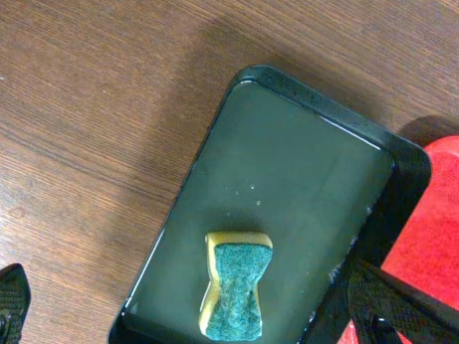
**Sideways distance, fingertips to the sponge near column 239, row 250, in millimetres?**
42 mm to the right

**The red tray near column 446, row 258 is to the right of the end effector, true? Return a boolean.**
True

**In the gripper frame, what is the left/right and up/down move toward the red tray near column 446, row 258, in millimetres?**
258 mm to the right and 152 mm down

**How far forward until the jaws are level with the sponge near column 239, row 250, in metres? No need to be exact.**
0.14 m

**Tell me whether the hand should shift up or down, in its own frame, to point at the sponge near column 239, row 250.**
Down

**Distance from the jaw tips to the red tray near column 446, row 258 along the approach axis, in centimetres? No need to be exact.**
18 cm

